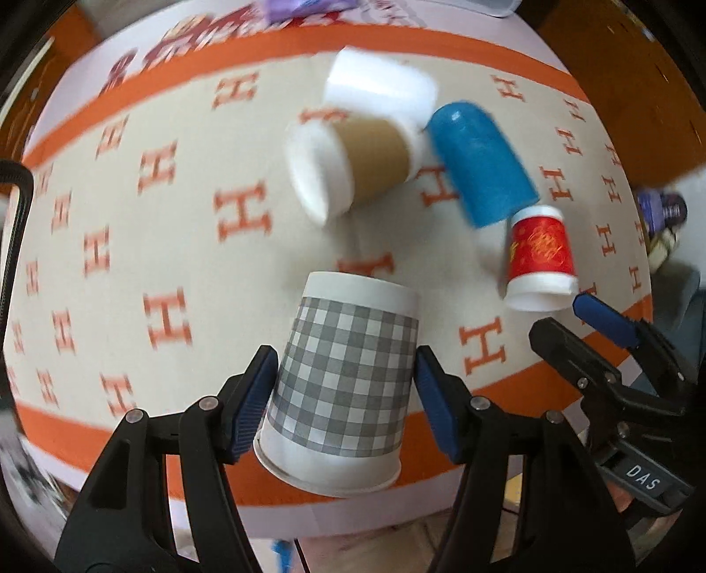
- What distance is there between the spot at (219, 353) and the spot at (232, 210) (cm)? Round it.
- Taking depth into account, the spot at (219, 353) and the spot at (232, 210) are 12cm apart.
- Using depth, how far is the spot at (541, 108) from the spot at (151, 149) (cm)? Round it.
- The distance separating the spot at (541, 108) and the spot at (151, 149) is roughly 52cm.
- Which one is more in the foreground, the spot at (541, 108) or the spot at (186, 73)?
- Of the spot at (541, 108) and the spot at (186, 73), the lower depth value goes to the spot at (186, 73).
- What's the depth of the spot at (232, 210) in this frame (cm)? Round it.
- The z-distance from the camera to the spot at (232, 210) is 21cm.
